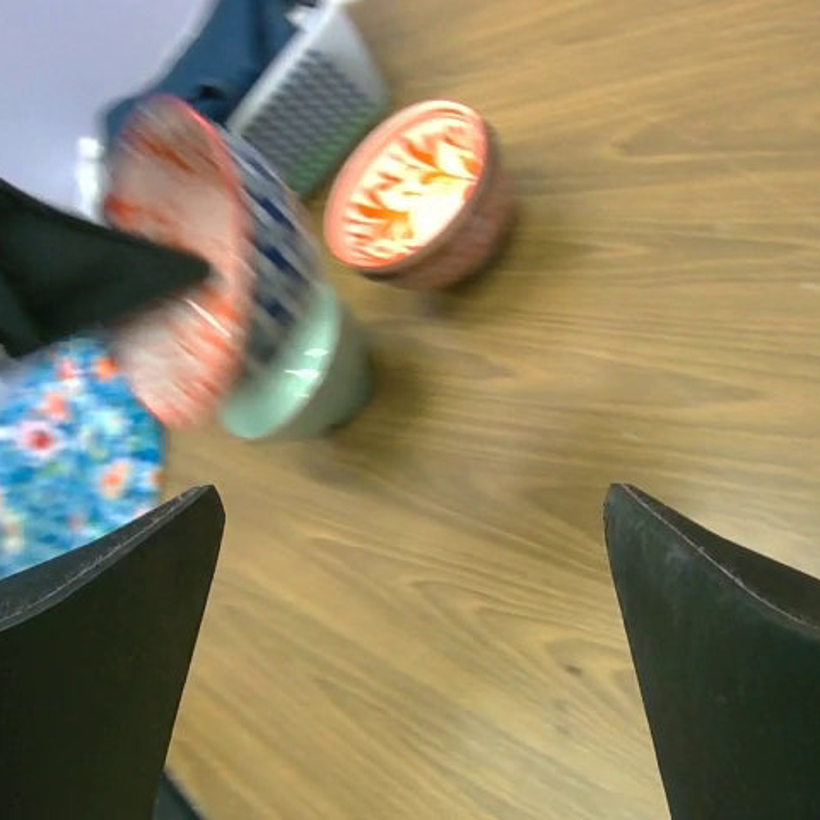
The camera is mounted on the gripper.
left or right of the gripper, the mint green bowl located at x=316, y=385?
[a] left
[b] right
[a] left
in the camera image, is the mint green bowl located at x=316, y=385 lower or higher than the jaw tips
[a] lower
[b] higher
[b] higher
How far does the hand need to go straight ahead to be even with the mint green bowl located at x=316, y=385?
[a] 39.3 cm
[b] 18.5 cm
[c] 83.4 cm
[b] 18.5 cm
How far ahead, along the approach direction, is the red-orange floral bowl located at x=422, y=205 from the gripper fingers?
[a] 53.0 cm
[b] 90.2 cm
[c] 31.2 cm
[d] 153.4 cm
[c] 31.2 cm
